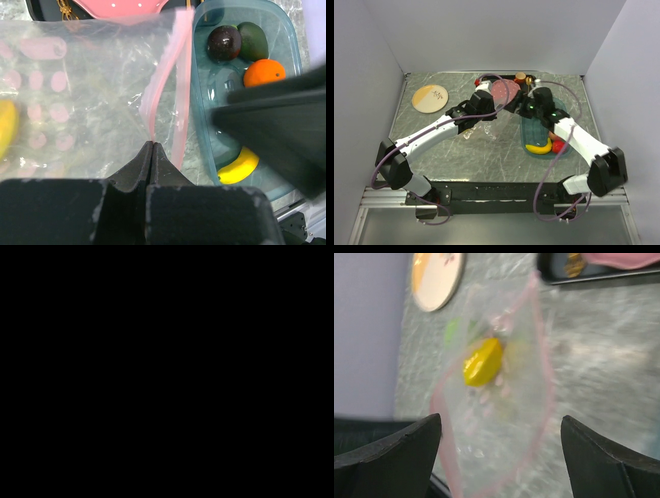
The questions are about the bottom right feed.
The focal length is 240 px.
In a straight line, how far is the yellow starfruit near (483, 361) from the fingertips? 0.239 metres.
